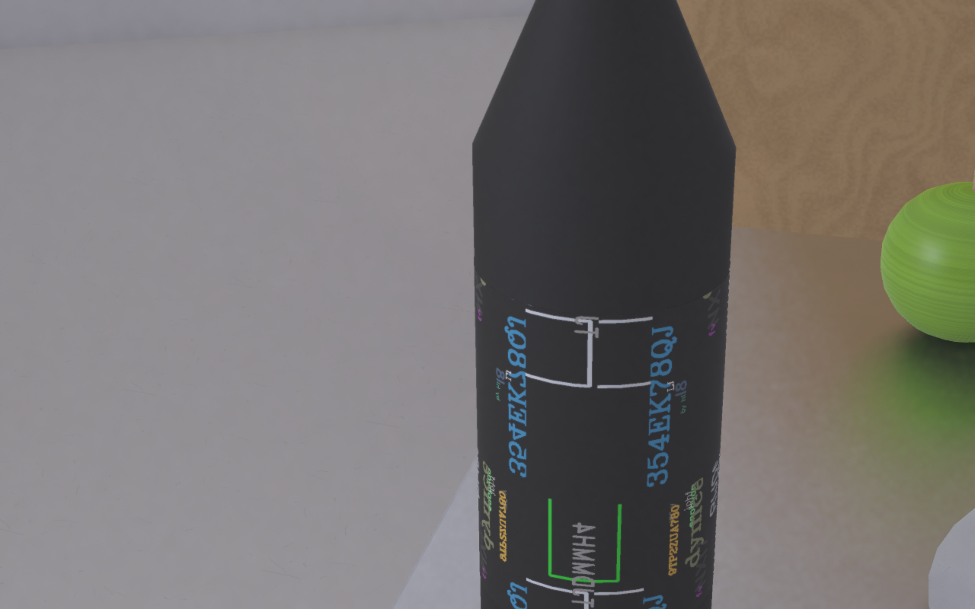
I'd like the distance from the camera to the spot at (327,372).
2.5 metres

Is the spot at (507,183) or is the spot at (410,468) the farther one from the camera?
the spot at (410,468)

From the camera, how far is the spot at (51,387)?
2.5 metres

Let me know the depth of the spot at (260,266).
2.9 metres

